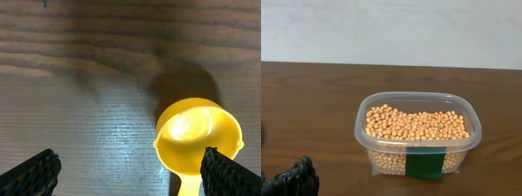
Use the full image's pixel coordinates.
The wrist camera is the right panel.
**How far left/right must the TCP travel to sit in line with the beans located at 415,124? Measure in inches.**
left 0.5 in

